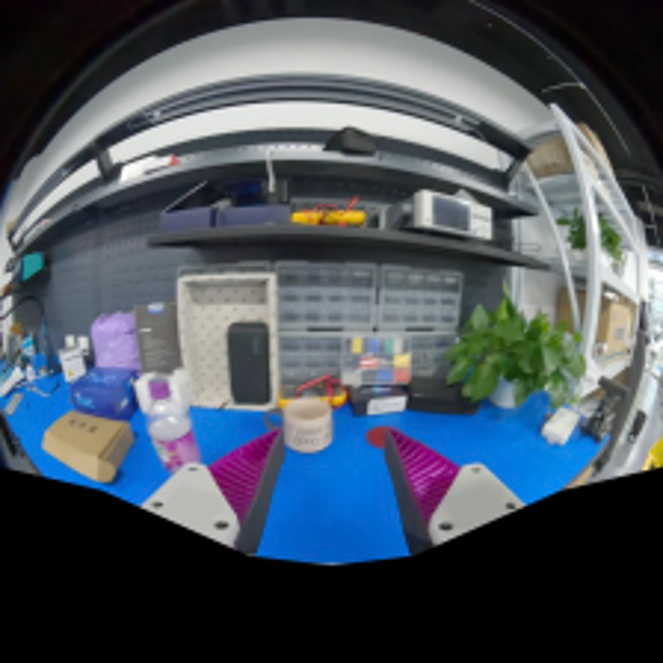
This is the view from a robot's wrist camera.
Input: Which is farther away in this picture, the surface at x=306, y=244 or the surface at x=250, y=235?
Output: the surface at x=306, y=244
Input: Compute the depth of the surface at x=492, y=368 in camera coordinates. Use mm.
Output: 527 mm
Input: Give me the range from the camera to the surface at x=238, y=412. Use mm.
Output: 620 mm
